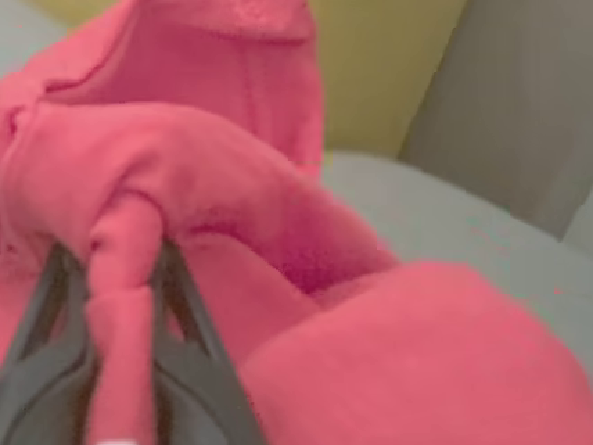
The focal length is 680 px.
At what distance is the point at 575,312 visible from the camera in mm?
570

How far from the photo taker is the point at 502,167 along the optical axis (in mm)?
949

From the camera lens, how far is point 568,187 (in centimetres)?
96.0

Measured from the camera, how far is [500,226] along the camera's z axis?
670 millimetres

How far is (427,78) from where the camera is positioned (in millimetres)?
939

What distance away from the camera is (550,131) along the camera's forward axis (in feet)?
2.972

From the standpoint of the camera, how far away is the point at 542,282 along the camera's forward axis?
0.595m

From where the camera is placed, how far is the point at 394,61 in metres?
0.837
